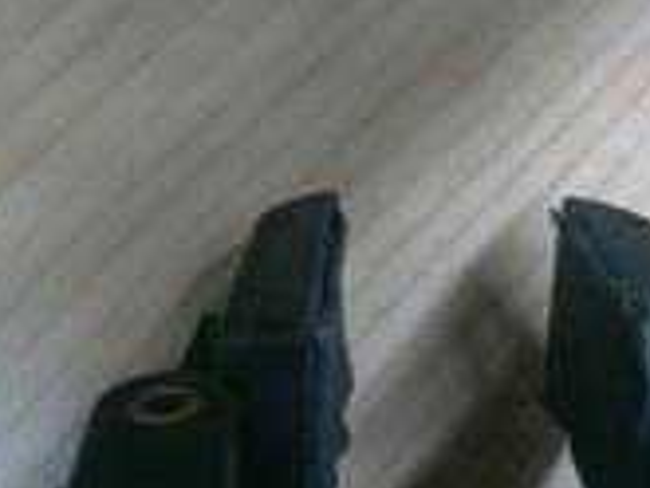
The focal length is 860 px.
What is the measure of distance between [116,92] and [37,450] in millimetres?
51

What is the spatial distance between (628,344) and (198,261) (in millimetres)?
61

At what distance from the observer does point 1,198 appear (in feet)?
0.39

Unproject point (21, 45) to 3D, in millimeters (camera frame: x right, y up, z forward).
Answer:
(-44, 29, 128)

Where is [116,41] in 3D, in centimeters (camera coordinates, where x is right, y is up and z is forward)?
(-3.1, 3.0, 12.8)

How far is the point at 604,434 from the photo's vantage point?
0.255ft

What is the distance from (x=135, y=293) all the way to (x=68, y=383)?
0.56 inches

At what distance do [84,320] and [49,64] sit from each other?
40mm

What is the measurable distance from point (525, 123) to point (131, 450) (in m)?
0.08

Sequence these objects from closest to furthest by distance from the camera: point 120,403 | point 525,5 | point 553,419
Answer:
point 120,403 < point 553,419 < point 525,5

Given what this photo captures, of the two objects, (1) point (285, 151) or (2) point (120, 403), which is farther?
(1) point (285, 151)

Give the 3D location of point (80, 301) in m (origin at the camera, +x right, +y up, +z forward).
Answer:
(-0.032, -0.008, 0.114)

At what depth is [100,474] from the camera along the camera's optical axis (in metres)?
0.06

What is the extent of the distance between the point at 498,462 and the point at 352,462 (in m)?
0.02

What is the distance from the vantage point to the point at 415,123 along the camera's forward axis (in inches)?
4.78

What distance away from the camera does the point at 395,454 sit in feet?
0.35

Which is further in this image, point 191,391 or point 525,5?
point 525,5

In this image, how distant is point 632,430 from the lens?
0.07 meters

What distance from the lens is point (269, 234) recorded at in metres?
0.09

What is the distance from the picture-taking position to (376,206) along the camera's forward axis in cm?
11.7

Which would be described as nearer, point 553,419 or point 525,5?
point 553,419

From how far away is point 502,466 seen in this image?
0.343 feet

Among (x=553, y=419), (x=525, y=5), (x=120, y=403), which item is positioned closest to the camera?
(x=120, y=403)
